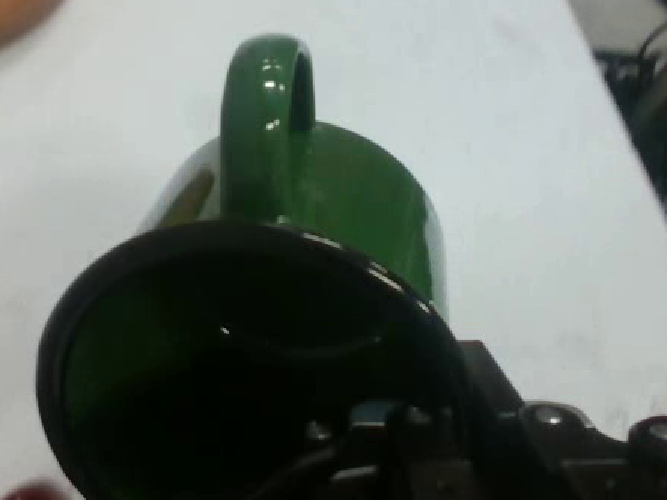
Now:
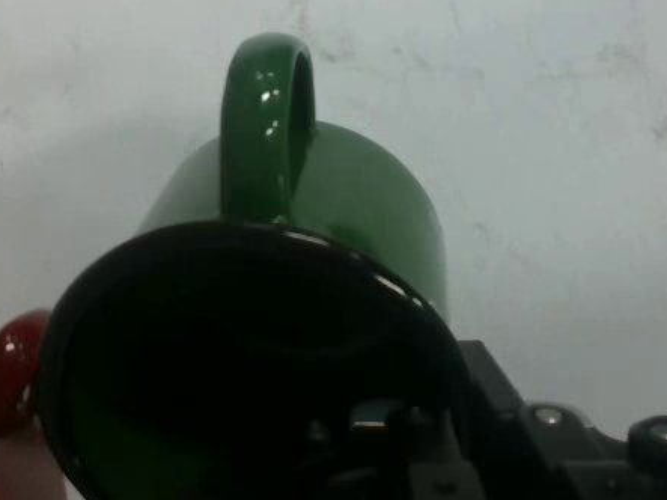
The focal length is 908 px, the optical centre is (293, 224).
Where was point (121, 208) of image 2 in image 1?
hidden
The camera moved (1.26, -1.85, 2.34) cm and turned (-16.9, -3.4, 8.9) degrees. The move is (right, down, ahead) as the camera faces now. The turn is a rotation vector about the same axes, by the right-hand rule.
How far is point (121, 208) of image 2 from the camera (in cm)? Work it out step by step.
Same point in image 1: hidden, so can't triangulate
Depth ≈ 30.9 cm
